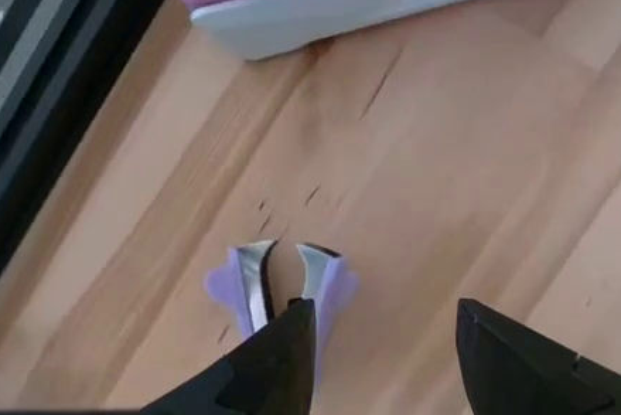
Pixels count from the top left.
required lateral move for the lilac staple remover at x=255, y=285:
Left
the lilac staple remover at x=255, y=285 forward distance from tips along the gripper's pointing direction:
1.7 inches
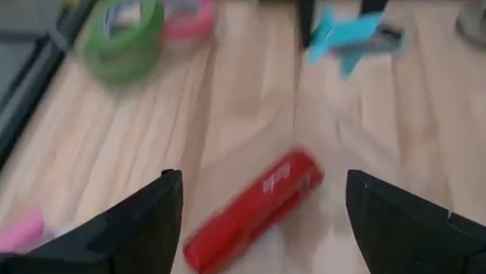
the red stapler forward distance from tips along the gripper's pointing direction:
7.7 inches
